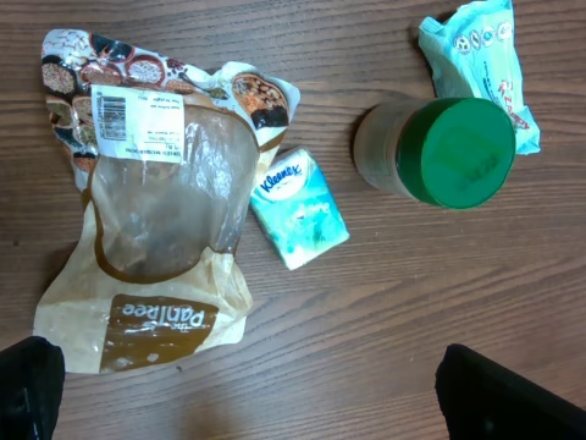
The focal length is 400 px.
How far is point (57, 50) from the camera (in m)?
0.199
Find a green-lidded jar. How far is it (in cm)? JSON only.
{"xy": [446, 154], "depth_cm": 22.9}
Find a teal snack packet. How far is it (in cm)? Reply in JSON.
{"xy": [477, 55], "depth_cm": 28.1}
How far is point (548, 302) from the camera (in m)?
0.393
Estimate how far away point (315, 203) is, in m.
0.277
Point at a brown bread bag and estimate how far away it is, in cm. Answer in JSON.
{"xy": [160, 220], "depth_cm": 25.5}
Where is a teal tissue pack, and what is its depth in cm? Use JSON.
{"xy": [300, 223], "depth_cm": 27.8}
